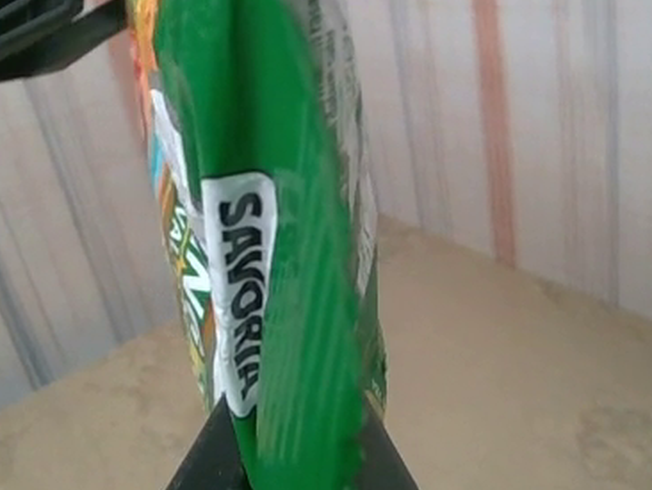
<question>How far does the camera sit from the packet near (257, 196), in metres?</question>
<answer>0.071 metres</answer>
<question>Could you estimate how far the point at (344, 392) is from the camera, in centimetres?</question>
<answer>7.3 centimetres</answer>
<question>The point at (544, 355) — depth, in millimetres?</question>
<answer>706 millimetres</answer>
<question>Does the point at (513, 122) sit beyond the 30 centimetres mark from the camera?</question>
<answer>Yes</answer>
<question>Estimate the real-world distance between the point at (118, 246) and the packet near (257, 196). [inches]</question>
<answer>33.5 inches</answer>
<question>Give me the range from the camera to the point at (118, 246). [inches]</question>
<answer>34.7 inches</answer>
